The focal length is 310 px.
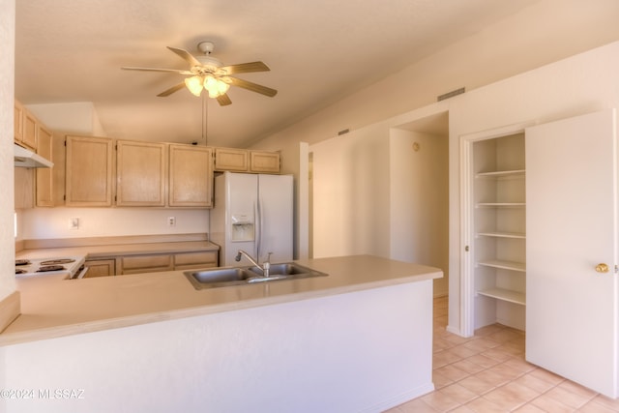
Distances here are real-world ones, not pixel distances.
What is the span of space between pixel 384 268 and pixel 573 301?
1405 millimetres

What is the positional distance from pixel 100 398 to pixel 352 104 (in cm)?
442

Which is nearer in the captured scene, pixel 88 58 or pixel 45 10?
pixel 45 10

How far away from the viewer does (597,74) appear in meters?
2.21

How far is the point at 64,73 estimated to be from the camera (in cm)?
280

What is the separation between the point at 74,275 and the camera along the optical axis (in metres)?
2.52

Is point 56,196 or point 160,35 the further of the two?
point 56,196

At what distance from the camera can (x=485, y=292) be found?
322 centimetres

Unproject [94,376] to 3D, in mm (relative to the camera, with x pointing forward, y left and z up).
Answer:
(1312, 899, -711)

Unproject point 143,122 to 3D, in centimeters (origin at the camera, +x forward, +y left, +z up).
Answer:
(515, 272, 138)

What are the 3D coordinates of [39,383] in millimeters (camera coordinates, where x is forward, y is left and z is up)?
(1237, 1065, -697)

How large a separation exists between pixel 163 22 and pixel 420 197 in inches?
134

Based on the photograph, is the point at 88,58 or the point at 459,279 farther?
the point at 459,279

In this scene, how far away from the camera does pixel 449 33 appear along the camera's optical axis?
10.1 feet

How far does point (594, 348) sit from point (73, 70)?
4627 mm

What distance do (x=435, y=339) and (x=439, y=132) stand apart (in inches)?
103

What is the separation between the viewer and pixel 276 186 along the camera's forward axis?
3.68 metres

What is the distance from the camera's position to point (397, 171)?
400 cm

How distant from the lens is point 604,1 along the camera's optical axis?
231 cm

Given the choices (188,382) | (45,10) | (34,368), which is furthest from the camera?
(45,10)

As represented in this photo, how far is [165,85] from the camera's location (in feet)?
11.3

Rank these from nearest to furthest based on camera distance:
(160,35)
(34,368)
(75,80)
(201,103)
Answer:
1. (34,368)
2. (160,35)
3. (75,80)
4. (201,103)

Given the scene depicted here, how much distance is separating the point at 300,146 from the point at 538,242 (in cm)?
257
